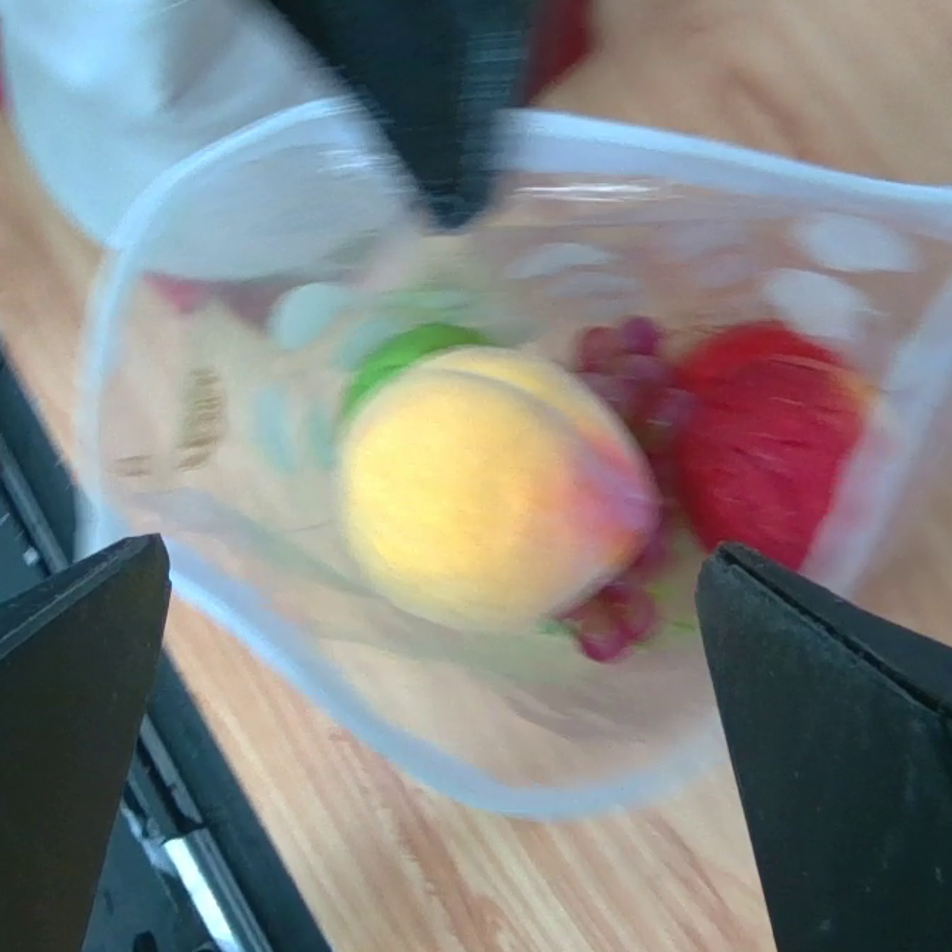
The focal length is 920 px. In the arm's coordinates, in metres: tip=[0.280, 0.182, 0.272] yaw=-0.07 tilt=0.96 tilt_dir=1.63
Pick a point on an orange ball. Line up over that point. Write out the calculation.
Orange ball: at (483, 489)
Going straight down, the gripper lands at: (544, 528)
Error right in the picture ≈ -0.003 m
Error up in the picture ≈ 0.014 m
Picture right, in the arm's axes = (cos(yaw), sin(yaw)) = (cos(-0.07), sin(-0.07)) = (0.998, -0.070)
Picture up, in the arm's axes = (-sin(yaw), cos(yaw)) = (0.070, 0.998)
Move = error right × picture right + error up × picture up = -0.003 × (0.998, -0.070) + 0.014 × (0.070, 0.998) = (-0.002, 0.014) m
Target = tip + move = (0.280, 0.182) + (-0.002, 0.014) = (0.278, 0.196) m
Length of the move = √((-0.002)² + 0.014²) = 0.014 m
Already lined up (within 0.02 m)? 0.014 < 0.02, so yes
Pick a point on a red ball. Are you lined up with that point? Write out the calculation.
Red ball: at (760, 436)
Going straight down, the gripper lands at: (544, 528)
Error right in the picture ≈ 0.071 m
Error up in the picture ≈ 0.028 m
Picture right, in the arm's axes = (cos(yaw), sin(yaw)) = (cos(-0.07), sin(-0.07)) = (0.998, -0.070)
Picture up, in the arm's axes = (-sin(yaw), cos(yaw)) = (0.070, 0.998)
Move = error right × picture right + error up × picture up = 0.071 × (0.998, -0.070) + 0.028 × (0.070, 0.998) = (0.073, 0.023) m
Target = tip + move = (0.280, 0.182) + (0.073, 0.023) = (0.353, 0.205) m
Length of the move = √(0.073² + 0.023²) = 0.077 m
Lined up (within 0.02 m)? 0.077 ≥ 0.02, so no
